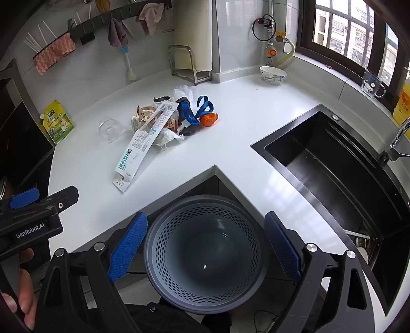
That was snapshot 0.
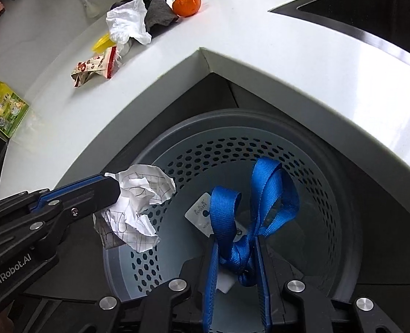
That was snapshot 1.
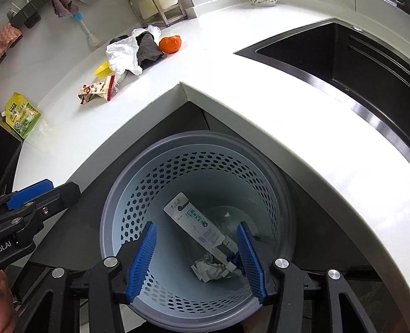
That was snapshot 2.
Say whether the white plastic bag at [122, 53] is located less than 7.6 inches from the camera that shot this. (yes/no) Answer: No
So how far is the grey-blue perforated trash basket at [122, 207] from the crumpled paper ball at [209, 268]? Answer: Roughly 8.9 inches in a straight line.
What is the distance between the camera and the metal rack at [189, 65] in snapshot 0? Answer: About 20.0 inches.
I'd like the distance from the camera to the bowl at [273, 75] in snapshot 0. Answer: Looks like 19.1 inches.
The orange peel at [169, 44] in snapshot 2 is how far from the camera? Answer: Around 11.1 inches.
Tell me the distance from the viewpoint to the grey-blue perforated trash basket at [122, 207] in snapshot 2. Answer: The grey-blue perforated trash basket at [122, 207] in snapshot 2 sits about 10.8 inches away.
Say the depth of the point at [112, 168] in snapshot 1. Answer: The point at [112, 168] in snapshot 1 sits about 9.9 inches away.
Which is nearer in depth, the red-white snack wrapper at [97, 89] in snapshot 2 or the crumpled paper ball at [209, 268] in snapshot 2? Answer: The red-white snack wrapper is closer.
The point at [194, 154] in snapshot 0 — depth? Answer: I'd say 13.6 inches.
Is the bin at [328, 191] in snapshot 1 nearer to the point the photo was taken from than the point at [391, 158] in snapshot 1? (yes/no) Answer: No
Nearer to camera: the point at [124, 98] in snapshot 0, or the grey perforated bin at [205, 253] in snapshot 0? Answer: the grey perforated bin at [205, 253] in snapshot 0
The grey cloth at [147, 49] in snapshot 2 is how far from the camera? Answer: I'd say 11.1 inches.
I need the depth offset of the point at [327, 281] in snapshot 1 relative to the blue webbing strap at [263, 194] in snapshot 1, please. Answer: 1.3 inches, approximately.
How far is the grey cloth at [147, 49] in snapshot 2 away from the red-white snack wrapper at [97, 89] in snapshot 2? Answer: I'd say 4.6 inches.
